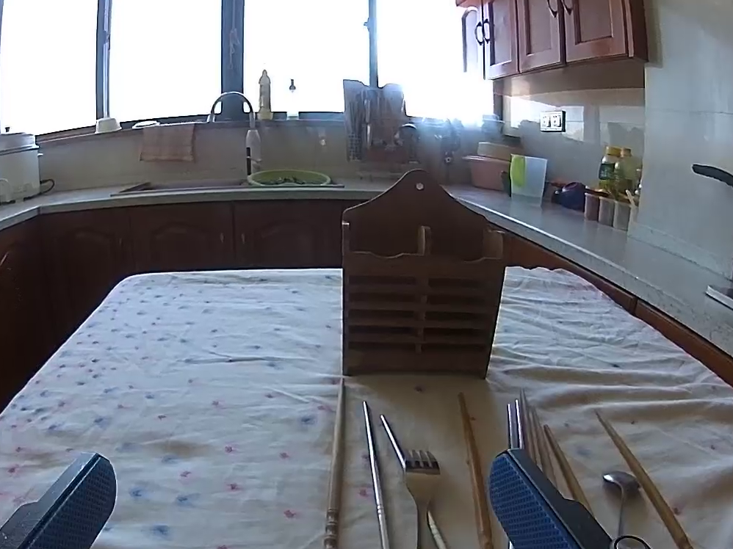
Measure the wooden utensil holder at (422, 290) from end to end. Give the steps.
Actual span ~ 19.0 cm
Endpoints: (420, 374), (425, 173)
Apparent span = sqrt((425 - 420)**2 + (374 - 173)**2) = 201 px
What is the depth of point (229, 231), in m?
1.433
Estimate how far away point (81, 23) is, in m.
1.710
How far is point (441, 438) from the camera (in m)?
0.322
